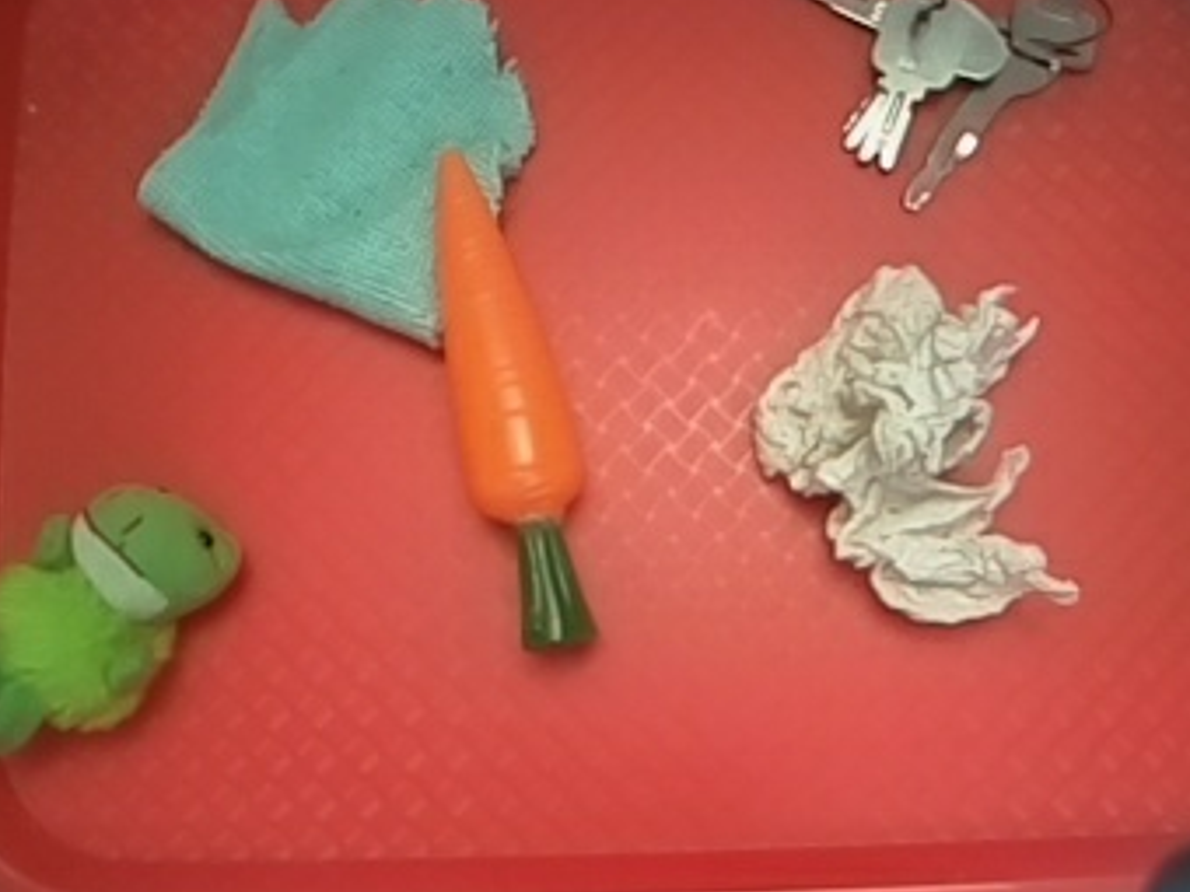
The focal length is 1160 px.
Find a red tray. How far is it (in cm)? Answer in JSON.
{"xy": [698, 837], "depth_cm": 28.5}
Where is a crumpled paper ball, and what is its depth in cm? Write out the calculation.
Pixel: (911, 439)
Endpoints: (879, 271), (931, 624)
Span in the image = √((931 − 879)² + (624 − 271)²) = 357 px
Physical span ≈ 8.5 cm
Depth = focal length × physical span / span in the image = 1160 × 8.5 / 357 = 27.6 cm
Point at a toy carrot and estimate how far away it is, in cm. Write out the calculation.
Pixel: (505, 386)
Endpoints: (475, 169), (551, 653)
Span in the image = √((551 − 475)² + (653 − 169)²) = 490 px
Physical span ≈ 12.0 cm
Depth = focal length × physical span / span in the image = 1160 × 12.0 / 490 = 28.4 cm
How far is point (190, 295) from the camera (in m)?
0.294
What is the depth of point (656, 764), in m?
0.286
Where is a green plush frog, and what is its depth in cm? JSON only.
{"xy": [89, 610], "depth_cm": 25.9}
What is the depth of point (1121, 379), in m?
0.296
